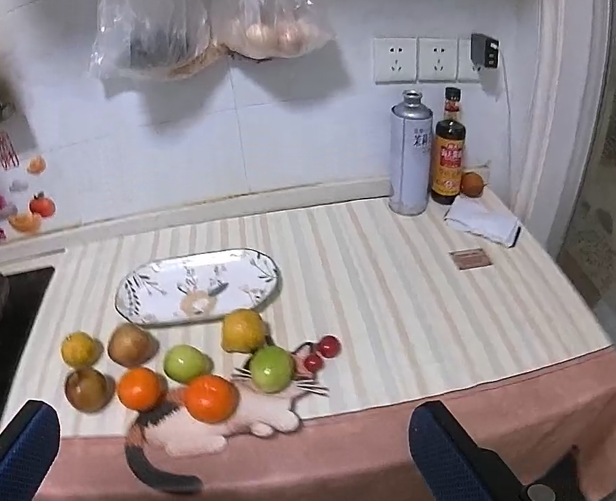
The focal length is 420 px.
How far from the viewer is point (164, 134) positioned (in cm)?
73.6

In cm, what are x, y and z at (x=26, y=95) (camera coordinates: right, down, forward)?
(-50.1, -30.2, 61.2)

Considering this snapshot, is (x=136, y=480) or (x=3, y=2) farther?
(x=3, y=2)

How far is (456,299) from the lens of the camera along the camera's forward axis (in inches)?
26.08

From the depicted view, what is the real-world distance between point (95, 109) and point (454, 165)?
70.2cm

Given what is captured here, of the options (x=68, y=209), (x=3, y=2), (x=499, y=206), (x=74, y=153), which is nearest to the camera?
(x=3, y=2)

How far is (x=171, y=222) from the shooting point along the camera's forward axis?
2.785 feet

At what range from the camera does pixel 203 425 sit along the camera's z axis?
503 mm

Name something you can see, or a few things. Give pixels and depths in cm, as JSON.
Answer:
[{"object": "sauce bottle", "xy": [450, 154], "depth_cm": 79.8}, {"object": "white cloth", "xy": [483, 222], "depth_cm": 79.1}, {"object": "striped counter cloth", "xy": [374, 284], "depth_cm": 69.9}, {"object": "oval patterned plate", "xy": [200, 287], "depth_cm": 70.0}, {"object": "metal can", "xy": [411, 154], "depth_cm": 76.4}]

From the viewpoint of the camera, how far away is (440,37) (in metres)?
0.71

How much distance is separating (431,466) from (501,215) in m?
0.81

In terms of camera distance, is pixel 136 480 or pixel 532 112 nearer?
pixel 136 480

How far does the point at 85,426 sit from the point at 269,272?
14.96 inches

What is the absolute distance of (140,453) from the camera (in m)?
0.47

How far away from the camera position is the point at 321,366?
0.57m

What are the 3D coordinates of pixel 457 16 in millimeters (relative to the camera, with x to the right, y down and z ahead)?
(303, -446, 685)

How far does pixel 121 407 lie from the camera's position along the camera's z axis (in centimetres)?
52.0

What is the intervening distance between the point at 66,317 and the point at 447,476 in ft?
2.42
